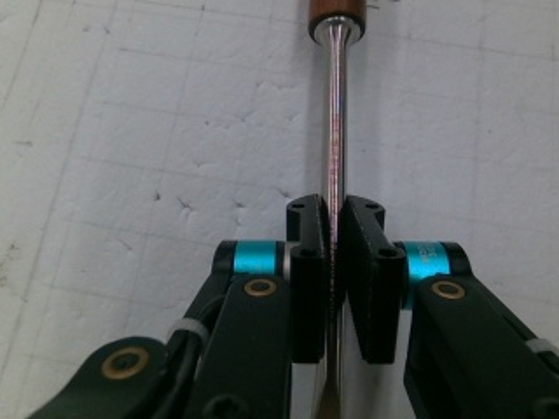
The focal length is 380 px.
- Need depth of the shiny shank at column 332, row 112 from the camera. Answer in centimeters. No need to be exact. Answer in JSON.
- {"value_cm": 10}
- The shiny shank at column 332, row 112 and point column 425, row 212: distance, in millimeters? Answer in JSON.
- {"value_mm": 41}
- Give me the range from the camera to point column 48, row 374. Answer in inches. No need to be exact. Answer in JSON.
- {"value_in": 4}
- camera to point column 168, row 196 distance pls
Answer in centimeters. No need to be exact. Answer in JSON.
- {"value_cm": 12}
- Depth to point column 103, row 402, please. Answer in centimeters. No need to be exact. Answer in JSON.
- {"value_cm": 5}
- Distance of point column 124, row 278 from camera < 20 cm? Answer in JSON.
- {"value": true}
